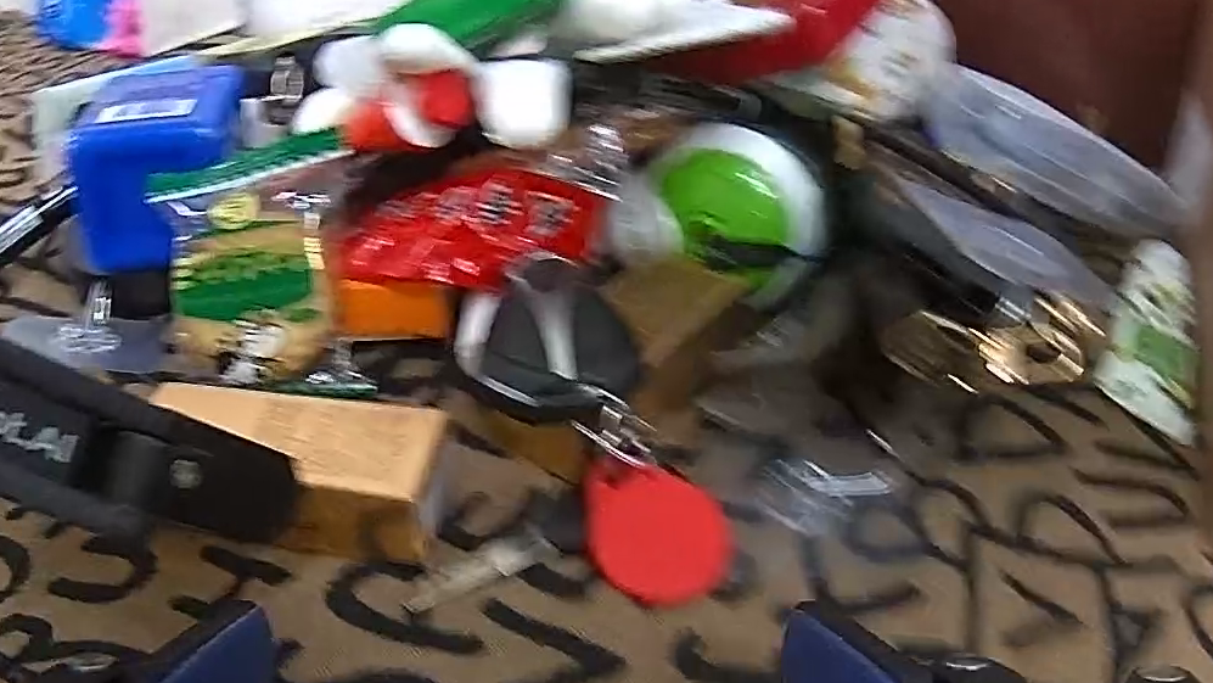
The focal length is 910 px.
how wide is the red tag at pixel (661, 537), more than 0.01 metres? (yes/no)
Yes.
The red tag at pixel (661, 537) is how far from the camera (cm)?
20.5 centimetres.
